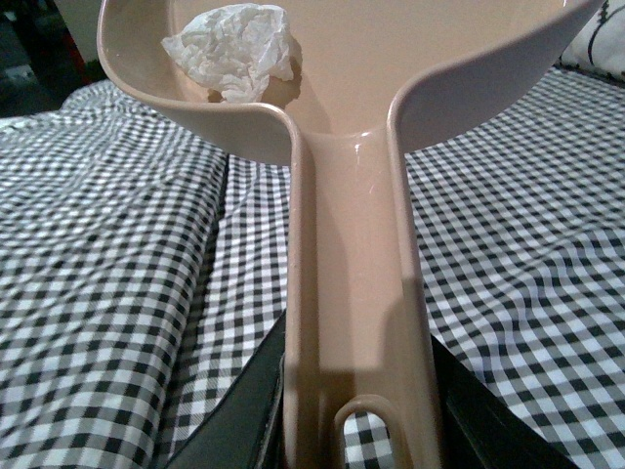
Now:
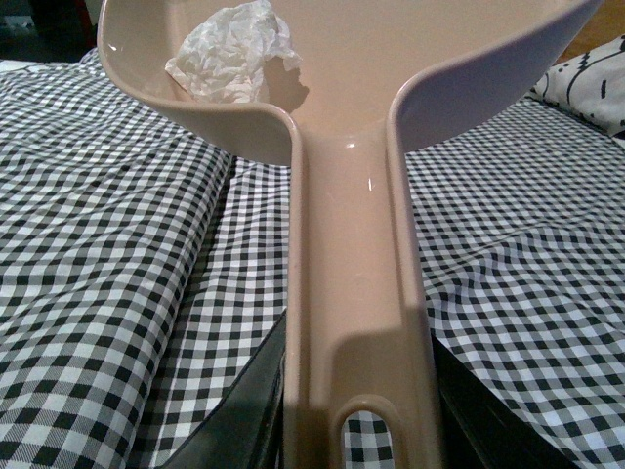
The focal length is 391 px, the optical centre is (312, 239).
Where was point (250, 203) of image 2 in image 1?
[243, 249]
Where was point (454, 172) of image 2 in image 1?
[472, 171]
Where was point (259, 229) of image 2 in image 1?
[254, 282]
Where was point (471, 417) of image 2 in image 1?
on the gripper
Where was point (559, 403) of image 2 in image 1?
out of view
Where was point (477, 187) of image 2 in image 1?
[501, 185]
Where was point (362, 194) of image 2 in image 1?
moved
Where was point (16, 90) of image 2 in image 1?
out of view
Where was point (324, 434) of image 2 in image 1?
on the gripper
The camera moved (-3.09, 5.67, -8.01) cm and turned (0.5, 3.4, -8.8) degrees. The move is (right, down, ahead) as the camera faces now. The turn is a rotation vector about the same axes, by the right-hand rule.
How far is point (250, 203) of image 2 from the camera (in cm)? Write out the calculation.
Same point in image 1: (243, 249)
Lens distortion: small
Without the rotation = (243, 249) rotated by (-0.5, -3.4, 8.8) degrees = (218, 240)
Parallax in y = 240 − 203 = 37 px
Pixels from centre = 240 − 239 = 1 px
Depth = (focal length × move down − pixels from centre × move ahead) / parallax = (391 × 5.67 − 1 × (-8.01)) / 37 = (2216.97 − (-8.01)) / 37 = 2224.98 / 37 = 60.1 cm
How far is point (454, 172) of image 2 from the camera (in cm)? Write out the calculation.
Same point in image 1: (472, 171)
Lens distortion: small
Without the rotation = (472, 171) rotated by (-0.5, -3.4, 8.8) degrees = (453, 199)
Parallax in y = 199 − 172 = 27 px
Pixels from centre = 199 − 239 = -40 px
Depth = (focal length × move down − pixels from centre × move ahead) / parallax = (391 × 5.67 − (-40) × (-8.01)) / 27 = (2216.97 − 320.4) / 27 = 1896.57 / 27 = 70.2 cm
